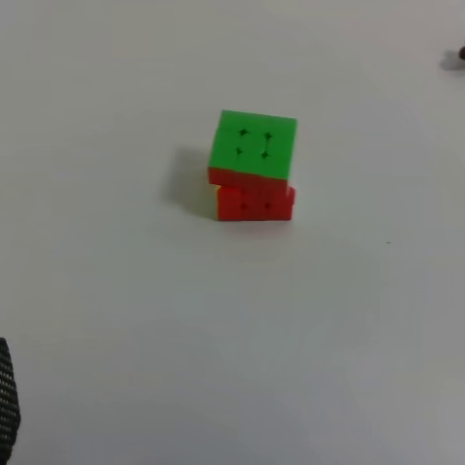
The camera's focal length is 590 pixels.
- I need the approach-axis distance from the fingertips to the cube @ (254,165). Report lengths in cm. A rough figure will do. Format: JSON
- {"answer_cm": 28}
